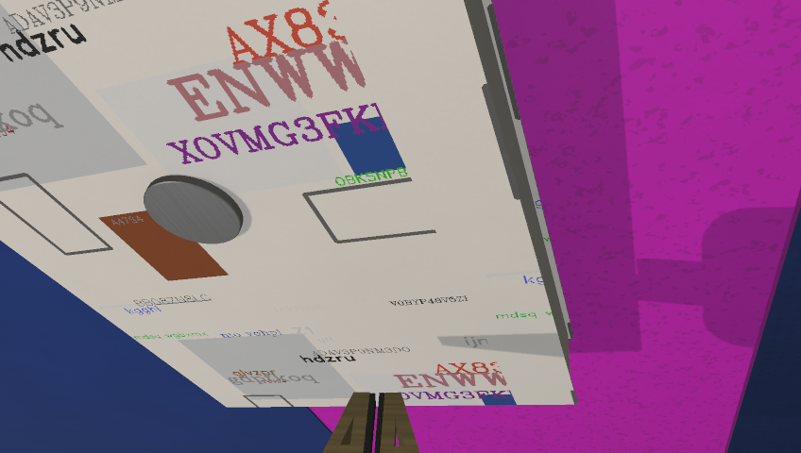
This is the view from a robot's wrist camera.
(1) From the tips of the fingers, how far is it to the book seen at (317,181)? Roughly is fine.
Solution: ~57 millimetres
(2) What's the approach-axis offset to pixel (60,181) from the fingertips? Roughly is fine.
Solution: ~8 millimetres
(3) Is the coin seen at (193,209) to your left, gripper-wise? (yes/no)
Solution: yes
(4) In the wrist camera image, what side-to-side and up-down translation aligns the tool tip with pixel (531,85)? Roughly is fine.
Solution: 30 millimetres right and 69 millimetres up
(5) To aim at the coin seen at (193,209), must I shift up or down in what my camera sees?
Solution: up
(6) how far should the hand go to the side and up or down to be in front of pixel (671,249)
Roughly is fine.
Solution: 72 millimetres right and 24 millimetres up
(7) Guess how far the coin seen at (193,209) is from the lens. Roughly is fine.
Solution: ~117 millimetres
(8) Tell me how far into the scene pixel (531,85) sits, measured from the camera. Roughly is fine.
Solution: ~114 millimetres
